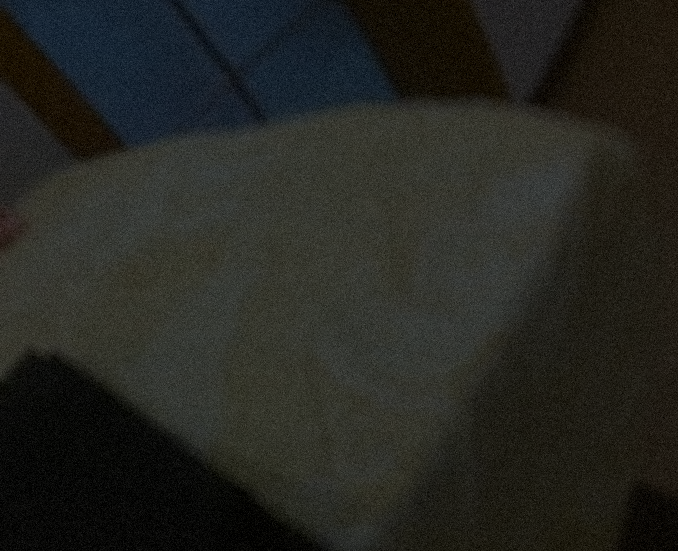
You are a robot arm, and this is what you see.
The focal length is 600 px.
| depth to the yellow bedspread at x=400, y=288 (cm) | 17 |
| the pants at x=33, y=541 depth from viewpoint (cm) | 15 |
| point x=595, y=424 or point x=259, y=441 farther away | point x=595, y=424 |
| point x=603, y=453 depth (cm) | 21 |
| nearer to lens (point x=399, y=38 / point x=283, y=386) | point x=283, y=386 |
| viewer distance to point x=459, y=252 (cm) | 17 |
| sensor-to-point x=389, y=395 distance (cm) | 15 |
